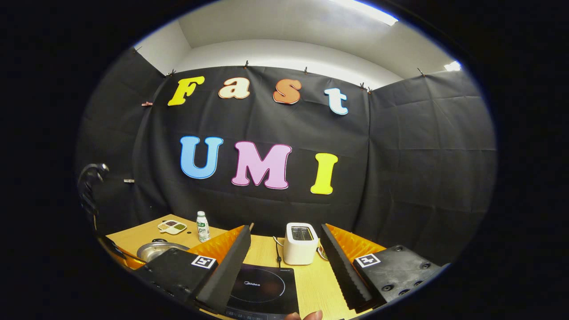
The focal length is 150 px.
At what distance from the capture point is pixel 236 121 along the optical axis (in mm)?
963

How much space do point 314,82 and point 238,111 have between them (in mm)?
741

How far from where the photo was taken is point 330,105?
3.444ft

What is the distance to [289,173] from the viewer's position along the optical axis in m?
0.953

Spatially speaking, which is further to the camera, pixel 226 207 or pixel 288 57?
pixel 288 57

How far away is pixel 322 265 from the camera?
45.1 cm

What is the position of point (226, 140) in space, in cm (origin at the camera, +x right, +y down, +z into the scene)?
(-41.5, -18.6, 94.2)

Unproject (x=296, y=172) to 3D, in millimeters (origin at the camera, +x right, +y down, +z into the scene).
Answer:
(71, 67, 957)

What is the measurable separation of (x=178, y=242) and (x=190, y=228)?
0.686 ft

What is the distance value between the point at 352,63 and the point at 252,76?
1.374 meters

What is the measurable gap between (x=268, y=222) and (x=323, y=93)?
1.240 m

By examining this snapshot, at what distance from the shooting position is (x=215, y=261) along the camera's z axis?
6.4cm

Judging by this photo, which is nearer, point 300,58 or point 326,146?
point 326,146

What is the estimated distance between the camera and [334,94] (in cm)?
107.6

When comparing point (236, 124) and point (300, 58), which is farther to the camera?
point (300, 58)

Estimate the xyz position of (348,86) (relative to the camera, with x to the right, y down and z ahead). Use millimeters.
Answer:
(619, -868, 1122)

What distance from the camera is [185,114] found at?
0.829 metres

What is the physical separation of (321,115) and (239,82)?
74.5cm

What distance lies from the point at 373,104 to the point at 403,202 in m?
1.040

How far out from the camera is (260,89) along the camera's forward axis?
99.4cm

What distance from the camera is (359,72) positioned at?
50.25 inches
